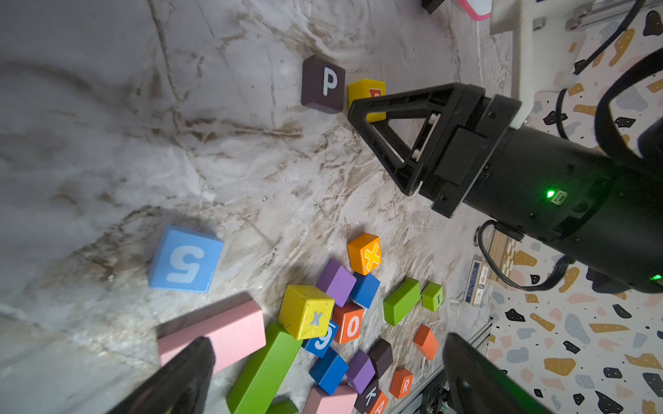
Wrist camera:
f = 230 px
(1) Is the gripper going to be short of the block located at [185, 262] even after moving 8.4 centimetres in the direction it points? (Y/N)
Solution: N
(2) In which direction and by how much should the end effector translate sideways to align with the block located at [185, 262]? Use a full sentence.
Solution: The lateral offset of the block located at [185, 262] from the gripper fingertips is 7.9 centimetres to the left.
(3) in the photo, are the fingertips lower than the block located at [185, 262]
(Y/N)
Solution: Y.
